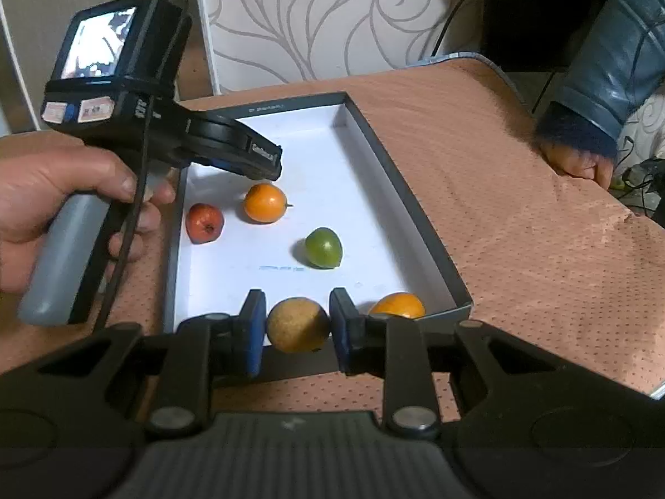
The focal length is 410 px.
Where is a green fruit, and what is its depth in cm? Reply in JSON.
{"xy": [323, 245], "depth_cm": 28.6}
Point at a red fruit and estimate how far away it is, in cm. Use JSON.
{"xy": [203, 218], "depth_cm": 31.3}
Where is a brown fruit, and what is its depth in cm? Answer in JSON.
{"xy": [298, 326], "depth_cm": 12.7}
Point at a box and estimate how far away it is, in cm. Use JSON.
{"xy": [342, 183], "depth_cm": 38.0}
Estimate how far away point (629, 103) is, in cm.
32.0
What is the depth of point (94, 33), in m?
0.198
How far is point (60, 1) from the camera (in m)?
0.519
